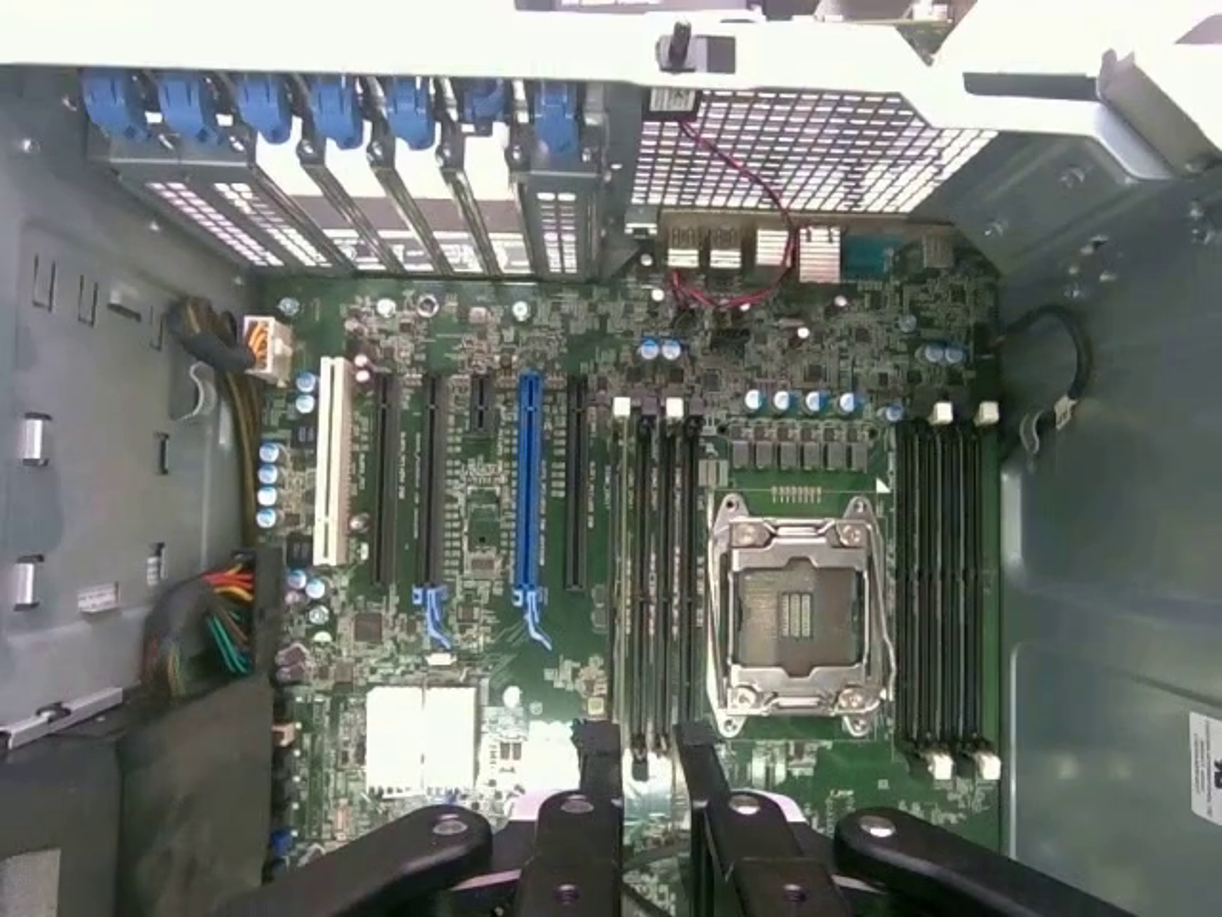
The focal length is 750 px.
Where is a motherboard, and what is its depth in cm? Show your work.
Position in the image: (625, 505)
Opposite edges: (290, 564), (998, 549)
Span in the image = sqrt((998 - 290)**2 + (564 - 549)**2) = 708 px
True span ~ 30.7 cm
Distance = focal length * true span / span in the image = 750 * 30.7 / 708 = 32.5 cm
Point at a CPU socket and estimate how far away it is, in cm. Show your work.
Position in the image: (799, 639)
Opposite edges: (800, 518), (800, 713)
Span in the image = 713 - 518 = 195 px
True span ~ 8.3 cm
Distance = focal length * true span / span in the image = 750 * 8.3 / 195 = 31.9 cm
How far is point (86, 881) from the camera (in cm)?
19.4
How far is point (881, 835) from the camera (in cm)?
10.1
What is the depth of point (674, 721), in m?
0.319
